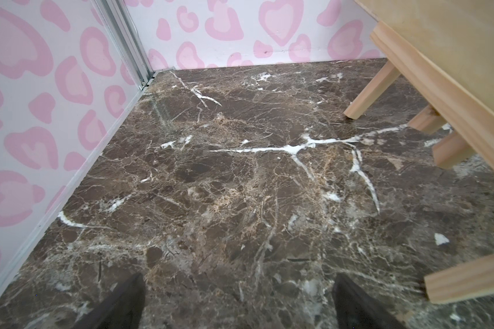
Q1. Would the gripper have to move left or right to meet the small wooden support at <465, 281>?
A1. Right

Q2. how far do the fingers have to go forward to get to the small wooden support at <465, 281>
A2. 0.023 metres

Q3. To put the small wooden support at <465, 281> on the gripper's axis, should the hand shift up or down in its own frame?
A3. Down

